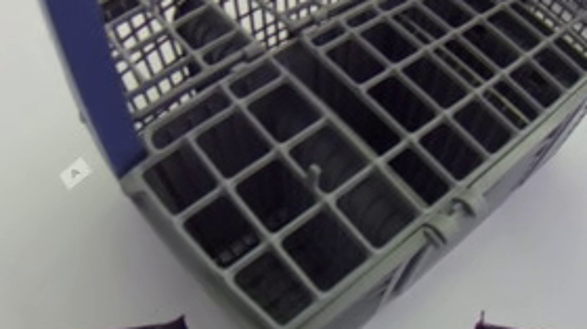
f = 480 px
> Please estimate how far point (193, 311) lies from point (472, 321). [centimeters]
The distance is about 14.0 centimeters.
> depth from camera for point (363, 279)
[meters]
Looks like 0.113 meters.
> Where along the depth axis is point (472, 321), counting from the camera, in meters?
Depth: 0.216 meters.
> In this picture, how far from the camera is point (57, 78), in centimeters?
Estimated at 31.0 centimeters.
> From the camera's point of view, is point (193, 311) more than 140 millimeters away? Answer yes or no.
Yes
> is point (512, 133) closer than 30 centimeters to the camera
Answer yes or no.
Yes
